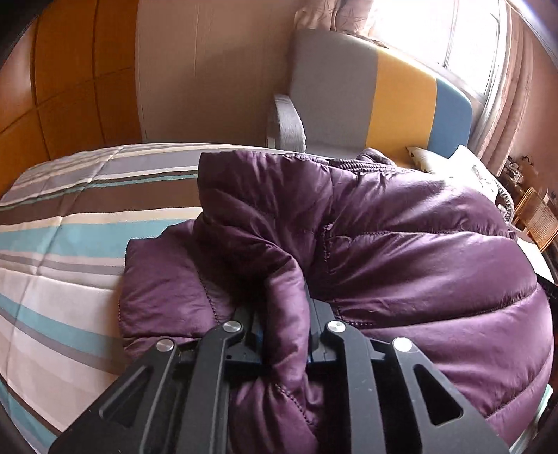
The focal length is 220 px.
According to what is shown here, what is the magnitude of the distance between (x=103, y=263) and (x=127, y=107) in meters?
1.340

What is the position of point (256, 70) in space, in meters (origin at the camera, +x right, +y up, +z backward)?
(-0.121, 0.844, -0.947)

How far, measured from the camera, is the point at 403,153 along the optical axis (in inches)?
36.25

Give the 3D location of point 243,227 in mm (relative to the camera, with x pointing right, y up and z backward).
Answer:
(-18, 0, -109)

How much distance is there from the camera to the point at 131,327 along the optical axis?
8.2cm

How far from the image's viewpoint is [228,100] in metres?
1.057

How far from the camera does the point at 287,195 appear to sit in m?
0.115

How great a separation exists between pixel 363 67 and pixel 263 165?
0.962 metres

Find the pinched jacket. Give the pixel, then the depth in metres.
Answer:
(402, 244), 0.111 metres

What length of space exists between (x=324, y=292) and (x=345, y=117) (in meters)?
0.922

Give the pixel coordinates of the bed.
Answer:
(68,244)

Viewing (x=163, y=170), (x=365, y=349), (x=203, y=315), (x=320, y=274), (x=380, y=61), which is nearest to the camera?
(x=365, y=349)

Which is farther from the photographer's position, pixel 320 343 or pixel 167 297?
pixel 167 297

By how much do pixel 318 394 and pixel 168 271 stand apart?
0.309 ft

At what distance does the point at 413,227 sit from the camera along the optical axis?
11.6 cm

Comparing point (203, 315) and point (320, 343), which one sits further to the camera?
point (203, 315)

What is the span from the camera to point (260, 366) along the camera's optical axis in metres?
0.064

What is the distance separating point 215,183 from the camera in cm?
11.4

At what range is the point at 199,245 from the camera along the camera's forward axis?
0.396 ft
